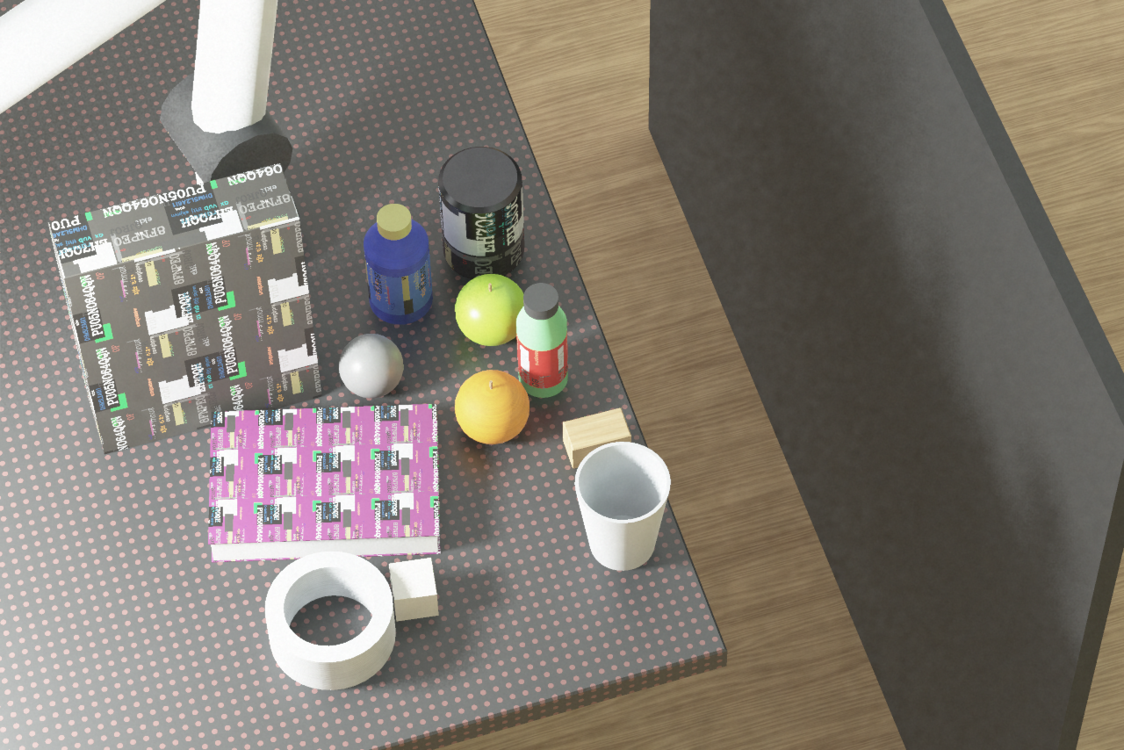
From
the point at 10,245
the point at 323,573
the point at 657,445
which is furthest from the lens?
the point at 657,445

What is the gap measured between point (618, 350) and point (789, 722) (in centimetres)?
53.8

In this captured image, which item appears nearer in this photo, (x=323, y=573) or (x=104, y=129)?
(x=323, y=573)

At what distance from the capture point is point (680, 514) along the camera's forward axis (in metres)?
4.071

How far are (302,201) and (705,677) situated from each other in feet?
3.236

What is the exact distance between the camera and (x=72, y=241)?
2.849 metres

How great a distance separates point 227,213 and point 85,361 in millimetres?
188

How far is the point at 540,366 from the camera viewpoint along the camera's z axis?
119.63 inches

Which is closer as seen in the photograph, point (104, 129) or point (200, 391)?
point (200, 391)

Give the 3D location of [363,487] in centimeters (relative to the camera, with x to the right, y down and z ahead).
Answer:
(-17.1, 9.7, 299.4)

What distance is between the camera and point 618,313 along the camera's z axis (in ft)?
13.872

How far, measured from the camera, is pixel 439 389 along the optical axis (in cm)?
308.6

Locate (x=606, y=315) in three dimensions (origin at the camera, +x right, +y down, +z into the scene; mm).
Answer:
(54, -72, 4227)

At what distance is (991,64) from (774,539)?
761 millimetres

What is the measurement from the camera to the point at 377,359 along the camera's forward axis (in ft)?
9.972

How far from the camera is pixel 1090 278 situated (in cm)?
424.8

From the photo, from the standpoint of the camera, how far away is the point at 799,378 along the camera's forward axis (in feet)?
12.892
